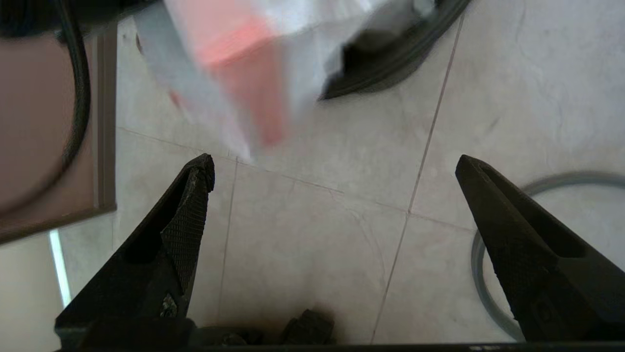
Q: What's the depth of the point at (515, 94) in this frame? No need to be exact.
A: It's about 39 cm away.
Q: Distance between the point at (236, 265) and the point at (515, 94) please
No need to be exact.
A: I get 52 cm.
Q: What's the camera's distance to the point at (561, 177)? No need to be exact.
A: 39 cm, roughly.
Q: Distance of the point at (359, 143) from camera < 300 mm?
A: no
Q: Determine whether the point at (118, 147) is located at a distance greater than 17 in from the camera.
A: yes
